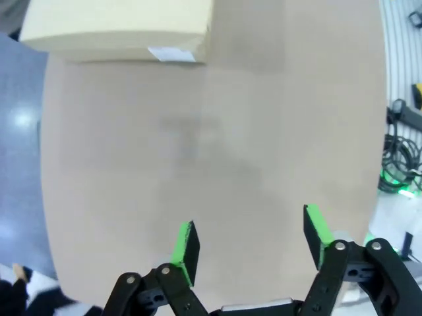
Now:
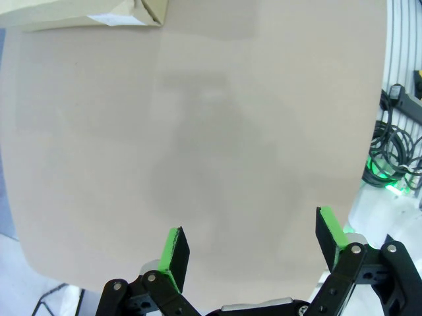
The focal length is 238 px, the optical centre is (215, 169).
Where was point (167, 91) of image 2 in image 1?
[214, 120]
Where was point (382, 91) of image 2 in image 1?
[387, 108]
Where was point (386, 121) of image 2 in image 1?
[392, 133]
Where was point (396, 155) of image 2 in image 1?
[405, 162]
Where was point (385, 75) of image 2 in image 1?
[388, 93]
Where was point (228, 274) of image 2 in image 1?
[270, 285]
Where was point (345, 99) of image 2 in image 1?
[359, 117]
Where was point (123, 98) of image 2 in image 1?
[174, 126]
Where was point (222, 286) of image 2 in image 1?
[264, 297]
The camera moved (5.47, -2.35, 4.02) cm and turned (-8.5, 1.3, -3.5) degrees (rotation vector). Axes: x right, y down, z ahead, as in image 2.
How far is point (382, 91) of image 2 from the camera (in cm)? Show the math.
Match in image 1: (387, 108)
Lens distortion: too large to triangulate
Estimated depth ≈ 36.3 cm
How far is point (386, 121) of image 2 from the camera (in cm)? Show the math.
Match in image 1: (392, 133)
Lens distortion: too large to triangulate
Estimated depth ≈ 37.7 cm
